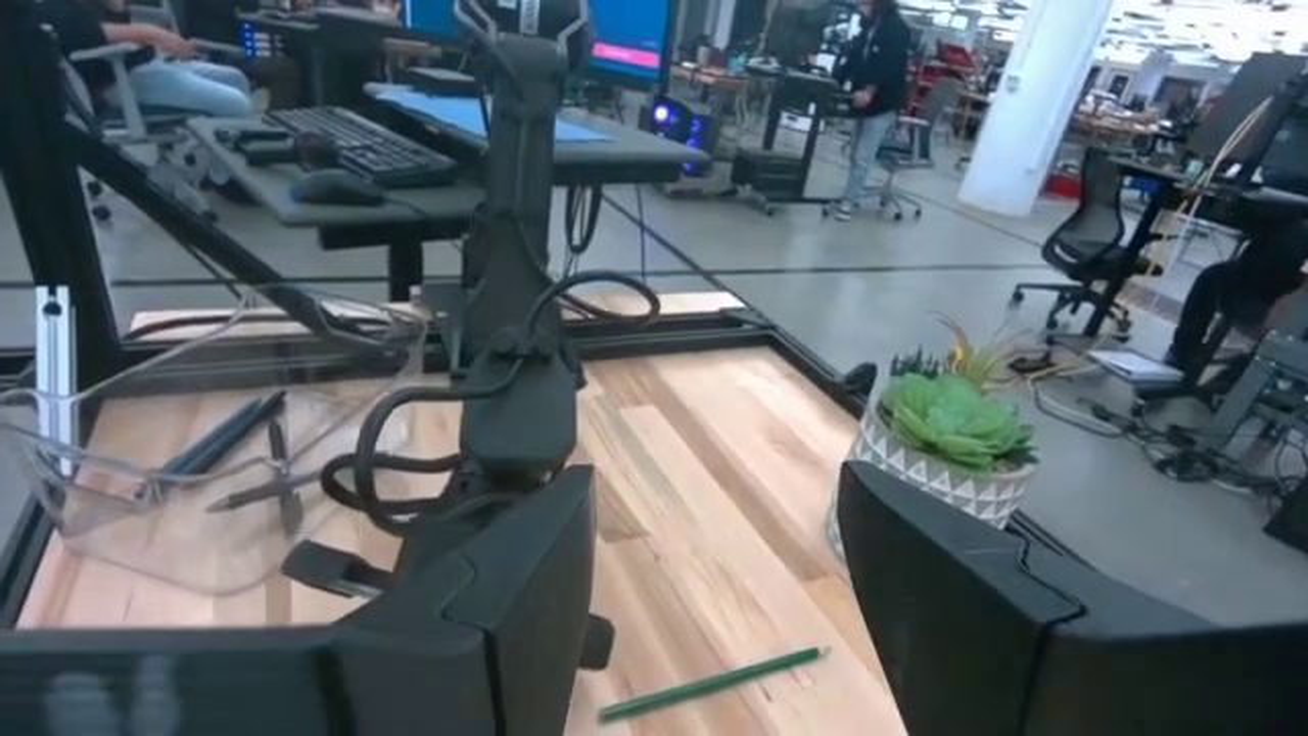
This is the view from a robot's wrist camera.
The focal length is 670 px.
Q: Looking from the camera, where would a wedge on the pencil at pixel (724, 681) stop it from drifting sideways into the green succulent at pixel (947, 420), left or right?
A: right
Q: If the green succulent at pixel (947, 420) were turned to face away from the pencil at pixel (724, 681), which way would it face in the image, left or right?
A: right
Q: Scrolling through this picture from its upper end, which of the green succulent at pixel (947, 420) or the pencil at pixel (724, 681) do you come across first?
A: the green succulent
